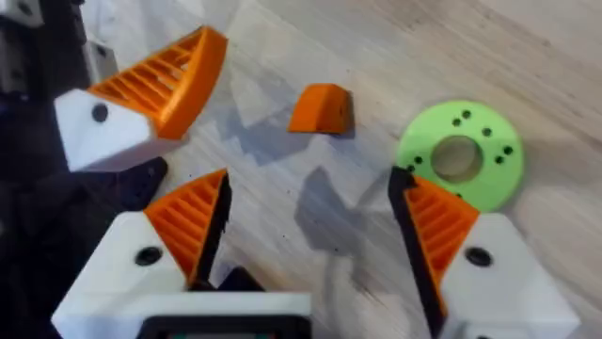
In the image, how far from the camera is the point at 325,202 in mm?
316

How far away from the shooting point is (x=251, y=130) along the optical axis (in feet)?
1.11

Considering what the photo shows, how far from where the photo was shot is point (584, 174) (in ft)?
0.81

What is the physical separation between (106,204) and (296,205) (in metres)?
0.24

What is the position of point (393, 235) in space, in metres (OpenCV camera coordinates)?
(0.076, 0.062, 0.297)

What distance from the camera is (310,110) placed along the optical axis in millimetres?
235

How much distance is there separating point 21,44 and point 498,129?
0.29 m

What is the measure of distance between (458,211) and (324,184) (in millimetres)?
193

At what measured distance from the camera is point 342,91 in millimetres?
280

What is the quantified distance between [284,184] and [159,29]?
8.66 inches

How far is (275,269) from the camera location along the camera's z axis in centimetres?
33.7

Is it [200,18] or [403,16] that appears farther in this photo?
[200,18]

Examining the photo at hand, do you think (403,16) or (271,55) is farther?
(271,55)

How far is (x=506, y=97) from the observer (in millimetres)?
262

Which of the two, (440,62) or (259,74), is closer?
(440,62)

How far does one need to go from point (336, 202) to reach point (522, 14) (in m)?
0.21

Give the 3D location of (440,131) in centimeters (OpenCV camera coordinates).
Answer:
(10.3, -2.5, 26.2)

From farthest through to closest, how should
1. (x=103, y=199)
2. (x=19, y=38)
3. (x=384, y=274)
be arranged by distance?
(x=103, y=199), (x=384, y=274), (x=19, y=38)

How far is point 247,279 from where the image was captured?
0.34 m

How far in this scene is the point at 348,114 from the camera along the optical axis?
0.981ft

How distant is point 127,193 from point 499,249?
1.256 ft

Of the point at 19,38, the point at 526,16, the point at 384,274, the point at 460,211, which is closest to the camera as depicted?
the point at 460,211

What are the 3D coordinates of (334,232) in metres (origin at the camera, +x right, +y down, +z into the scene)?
(0.027, 0.062, 0.315)
